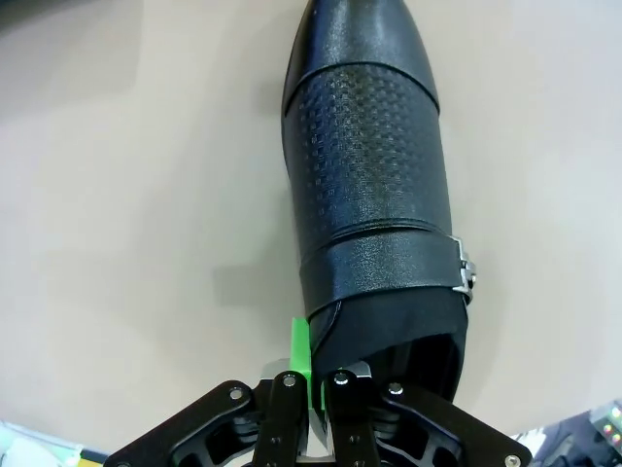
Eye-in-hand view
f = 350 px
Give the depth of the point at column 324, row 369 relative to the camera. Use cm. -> Around 11 centimetres
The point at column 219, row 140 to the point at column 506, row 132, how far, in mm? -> Around 181 millimetres
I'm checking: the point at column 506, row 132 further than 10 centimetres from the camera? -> Yes
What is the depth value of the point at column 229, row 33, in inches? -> Around 7 inches
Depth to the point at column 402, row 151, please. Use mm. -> Around 122 millimetres
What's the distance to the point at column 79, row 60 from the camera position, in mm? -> Around 164 millimetres
